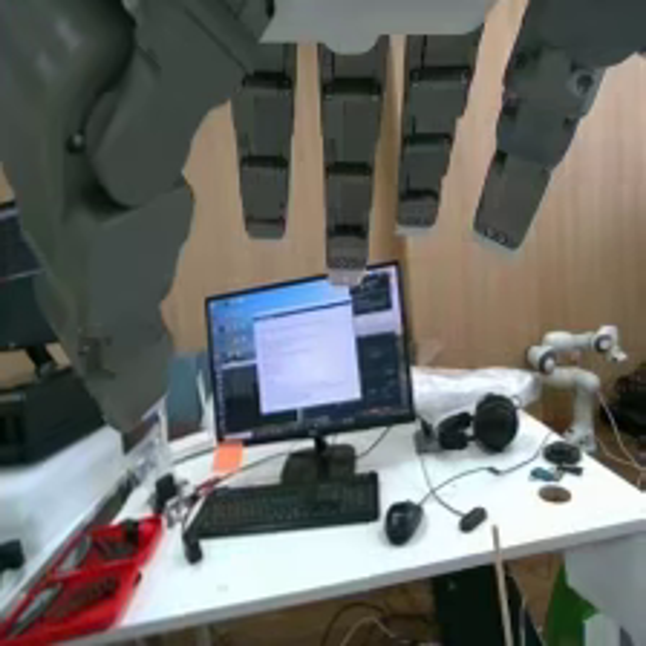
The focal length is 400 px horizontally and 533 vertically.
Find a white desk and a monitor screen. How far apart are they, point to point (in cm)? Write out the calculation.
White desk: pixel (266, 578), depth ≈ 73.8 cm
Monitor screen: pixel (307, 361), depth ≈ 107.0 cm
Gap in the image plane ≈ 28.7 cm
Depth gap = 107.0 - 73.8 = 33.2 cm
Total distance = √(gap in the image plane² + depth gap²) = √(28.7² + 33.2²) = 43.9 cm
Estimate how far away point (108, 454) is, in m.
1.23
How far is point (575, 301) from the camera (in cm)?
277.8
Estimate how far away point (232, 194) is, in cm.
274.2
